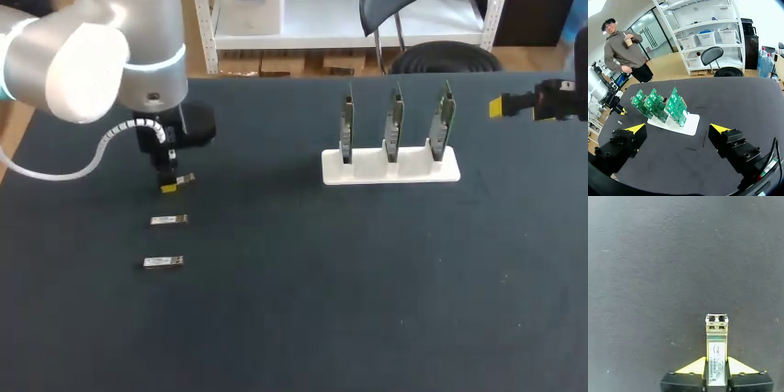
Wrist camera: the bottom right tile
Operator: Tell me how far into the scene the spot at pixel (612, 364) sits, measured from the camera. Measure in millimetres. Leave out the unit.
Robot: 126
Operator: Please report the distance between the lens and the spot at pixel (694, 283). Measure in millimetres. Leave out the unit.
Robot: 102
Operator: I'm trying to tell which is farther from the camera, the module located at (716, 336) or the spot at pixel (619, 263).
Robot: spot at pixel (619, 263)
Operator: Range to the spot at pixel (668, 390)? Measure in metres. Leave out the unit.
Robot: 0.074
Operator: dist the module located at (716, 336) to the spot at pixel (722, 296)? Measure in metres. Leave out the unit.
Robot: 0.028
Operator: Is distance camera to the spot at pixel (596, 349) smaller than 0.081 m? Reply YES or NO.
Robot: NO.
